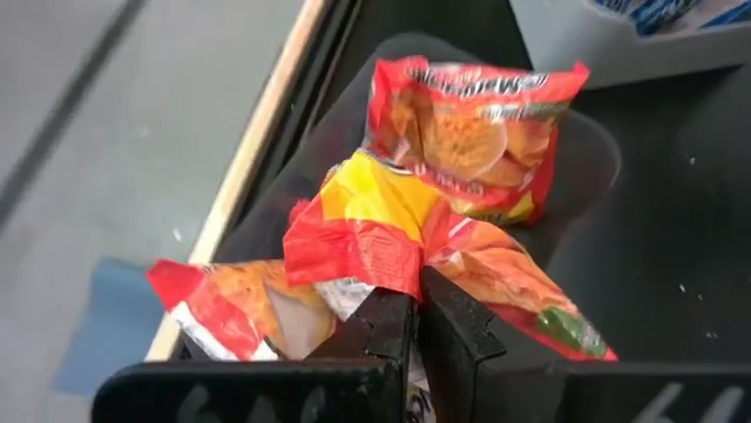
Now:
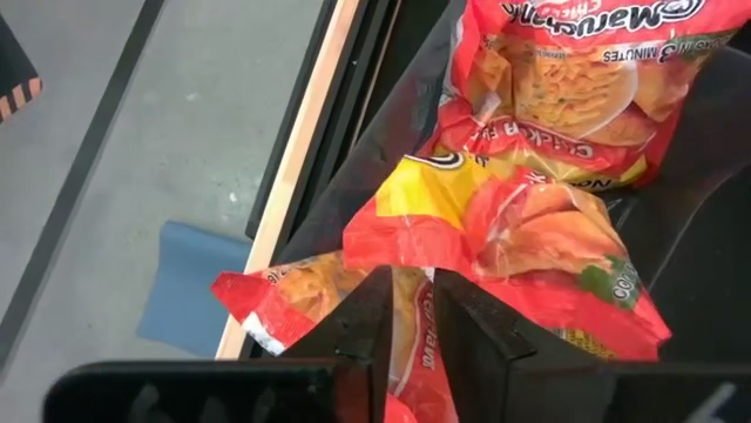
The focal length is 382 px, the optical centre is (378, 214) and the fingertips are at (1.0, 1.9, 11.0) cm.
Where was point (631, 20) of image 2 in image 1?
[499, 88]
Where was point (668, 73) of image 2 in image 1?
[528, 129]
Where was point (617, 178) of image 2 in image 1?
[506, 213]
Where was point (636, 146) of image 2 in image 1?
[516, 187]
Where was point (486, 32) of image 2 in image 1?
[392, 89]
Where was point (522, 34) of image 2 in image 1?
[424, 93]
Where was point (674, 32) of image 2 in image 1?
[527, 99]
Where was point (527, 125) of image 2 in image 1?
[433, 166]
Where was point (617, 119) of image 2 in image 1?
[498, 163]
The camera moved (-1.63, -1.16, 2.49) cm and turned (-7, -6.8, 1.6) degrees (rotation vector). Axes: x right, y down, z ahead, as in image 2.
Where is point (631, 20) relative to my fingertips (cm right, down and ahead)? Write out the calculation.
In image 1: (499, 88)
Lens distortion: small
Corrected for the turn = (499, 88) rotated by (7, 6.8, -1.6) degrees = (554, 22)
Disparity in x = 554 − 631 = -77 px
Pixels from centre = 554 − 378 = 176 px
Depth = (focal length × move right − pixels from centre × move ahead) / disparity = (382 × (-1.63) − 176 × 2.49) / (-77) = (-622.66 − 438.24) / (-77) = -1060.9 / (-77) = 13.8 cm
Right of the camera ≈ 9.3 cm
Down from the camera ≈ -7.1 cm
From the fingertips = (right, down, depth) − fingertips = (9.3, -7.1, 13.8) − (1.0, 1.9, 11.0) = (8.3, -9.0, 2.8) cm
Between the fingers? no
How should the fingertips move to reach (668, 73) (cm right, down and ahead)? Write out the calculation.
In image 1: (528, 129)
Lens distortion: small
Corrected for the turn = (528, 129) rotated by (7, 6.8, -1.6) degrees = (587, 67)
Disparity in x = 587 − 668 = -81 px
Pixels from centre = 587 − 378 = 209 px
Depth = (focal length × move right − pixels from centre × move ahead) / disparity = (382 × (-1.63) − 209 × 2.49) / (-81) = (-622.66 − 520.41) / (-81) = -1143.07 / (-81) = 14.1 cm
Right of the camera ≈ 10.9 cm
Down from the camera ≈ -5.3 cm
From the fingertips = (right, down, depth) − fingertips = (10.9, -5.3, 14.1) − (1.0, 1.9, 11.0) = (9.9, -7.2, 3.1) cm
Between the fingers? no
